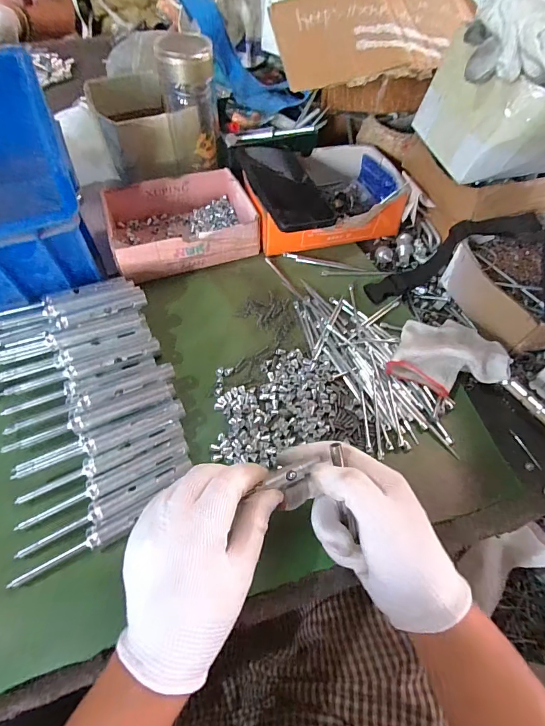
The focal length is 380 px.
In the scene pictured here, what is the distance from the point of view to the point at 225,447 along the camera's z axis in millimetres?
354

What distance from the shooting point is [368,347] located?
1.344 feet

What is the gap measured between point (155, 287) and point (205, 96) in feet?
0.792

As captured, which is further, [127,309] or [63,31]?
[63,31]

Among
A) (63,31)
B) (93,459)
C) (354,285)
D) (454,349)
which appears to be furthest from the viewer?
(63,31)

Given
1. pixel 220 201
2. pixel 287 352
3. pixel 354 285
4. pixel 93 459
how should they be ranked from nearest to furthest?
pixel 93 459 < pixel 287 352 < pixel 354 285 < pixel 220 201

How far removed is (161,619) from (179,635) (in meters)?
0.014

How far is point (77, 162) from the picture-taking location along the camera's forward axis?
0.590m

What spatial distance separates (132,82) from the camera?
1.933ft

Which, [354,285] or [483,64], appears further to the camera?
[354,285]

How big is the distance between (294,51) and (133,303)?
0.357m

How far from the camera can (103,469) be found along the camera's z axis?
1.095ft

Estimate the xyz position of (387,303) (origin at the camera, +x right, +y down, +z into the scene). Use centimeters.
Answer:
(13.4, -7.0, 44.5)

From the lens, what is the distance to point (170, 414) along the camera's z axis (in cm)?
35.5

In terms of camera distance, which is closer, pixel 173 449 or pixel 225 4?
pixel 173 449

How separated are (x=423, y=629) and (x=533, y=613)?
610 mm

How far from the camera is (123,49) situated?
2.154ft

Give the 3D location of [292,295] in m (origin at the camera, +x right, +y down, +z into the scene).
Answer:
(0.024, -0.081, 0.459)

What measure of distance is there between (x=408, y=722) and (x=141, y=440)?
350 mm

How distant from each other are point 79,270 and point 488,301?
44.4 centimetres

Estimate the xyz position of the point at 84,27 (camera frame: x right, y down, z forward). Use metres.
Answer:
(-1.024, -1.827, 2.080)

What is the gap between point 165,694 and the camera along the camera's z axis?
0.704 feet

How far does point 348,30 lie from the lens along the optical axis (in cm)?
45.7
